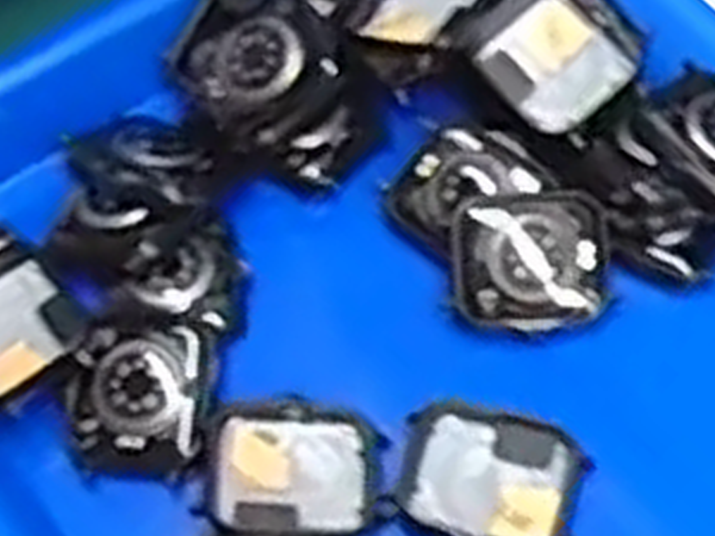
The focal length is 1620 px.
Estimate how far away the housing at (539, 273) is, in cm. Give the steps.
Edge pixels: (447, 261), (609, 261)
Physical span ~ 4.4 cm
Apparent span = 609 - 447 = 162 px
Distance from the camera = focal length * physical span / apparent span = 1620 * 4.4 / 162 = 44.0 cm
